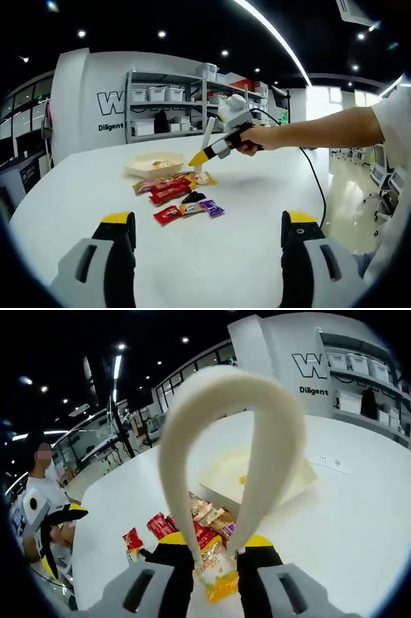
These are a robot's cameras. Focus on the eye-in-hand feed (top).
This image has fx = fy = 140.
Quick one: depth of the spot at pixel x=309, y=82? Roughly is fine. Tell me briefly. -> Roughly 3.3 meters.
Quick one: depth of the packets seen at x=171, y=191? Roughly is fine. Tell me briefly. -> Roughly 0.3 meters.
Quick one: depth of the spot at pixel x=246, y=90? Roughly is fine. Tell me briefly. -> Roughly 3.2 meters.
